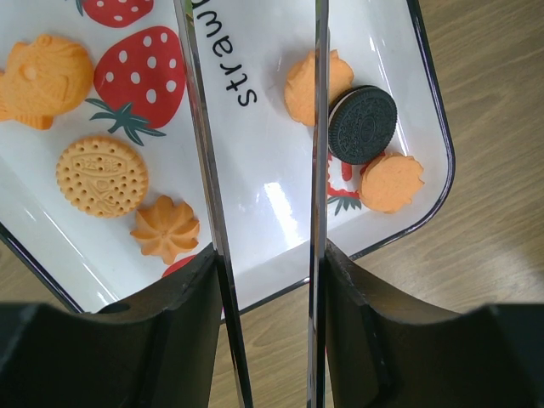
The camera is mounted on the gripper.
Measured along the approach axis, the fingertips are short of the black cookie at (363, 112) by 7.6 centimetres.
Measured along the approach axis, the fingertips are short of the white strawberry-print tray at (87, 257) by 3.0 centimetres.
Measured along the approach axis, the fingertips are short of the orange cookie at (103, 178) by 5.0 centimetres.
Compared with the jaws, the white strawberry-print tray at (87, 257) is off to the left.
